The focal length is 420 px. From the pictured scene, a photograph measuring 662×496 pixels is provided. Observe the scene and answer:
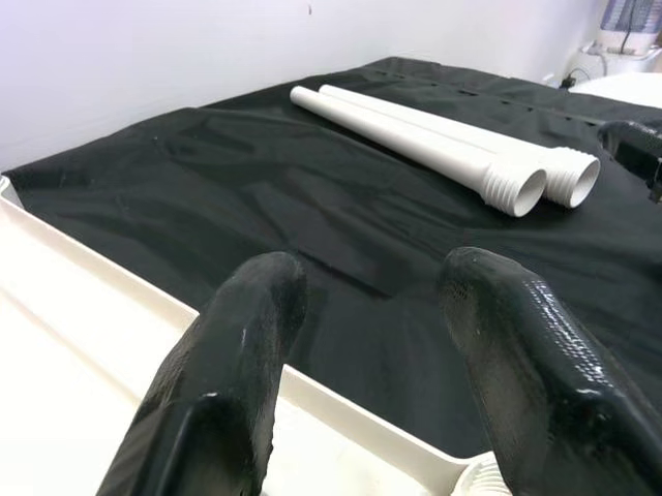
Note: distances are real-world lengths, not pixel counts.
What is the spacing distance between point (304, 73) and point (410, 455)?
2.068ft

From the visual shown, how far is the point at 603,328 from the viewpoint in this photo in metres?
0.29

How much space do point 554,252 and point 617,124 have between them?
11.8 centimetres

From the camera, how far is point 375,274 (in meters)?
0.34

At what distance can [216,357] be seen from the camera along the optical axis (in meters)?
0.06

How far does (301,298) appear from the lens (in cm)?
9.8

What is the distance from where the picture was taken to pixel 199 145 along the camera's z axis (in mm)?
512

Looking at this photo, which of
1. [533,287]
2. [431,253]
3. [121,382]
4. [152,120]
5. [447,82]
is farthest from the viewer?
[447,82]

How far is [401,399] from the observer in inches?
9.46

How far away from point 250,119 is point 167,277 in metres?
0.31

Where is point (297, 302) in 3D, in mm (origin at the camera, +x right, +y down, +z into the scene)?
(-8, 12, 94)

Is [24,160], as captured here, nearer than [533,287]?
No

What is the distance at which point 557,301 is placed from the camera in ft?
0.23

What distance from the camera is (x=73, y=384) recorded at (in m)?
0.25

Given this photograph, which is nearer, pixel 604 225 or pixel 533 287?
pixel 533 287

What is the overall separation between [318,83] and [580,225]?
47.8 cm

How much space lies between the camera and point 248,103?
2.008 ft

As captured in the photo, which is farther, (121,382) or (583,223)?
(583,223)

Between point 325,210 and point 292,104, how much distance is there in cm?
29.4

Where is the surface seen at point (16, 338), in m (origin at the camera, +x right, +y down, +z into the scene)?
(-0.218, 0.062, 0.285)

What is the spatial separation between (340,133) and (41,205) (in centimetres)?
34.8

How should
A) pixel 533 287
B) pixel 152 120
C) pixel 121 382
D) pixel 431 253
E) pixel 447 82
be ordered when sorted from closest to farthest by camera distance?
1. pixel 533 287
2. pixel 121 382
3. pixel 431 253
4. pixel 152 120
5. pixel 447 82

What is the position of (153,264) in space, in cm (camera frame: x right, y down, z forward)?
(-15.1, 1.4, 34.9)
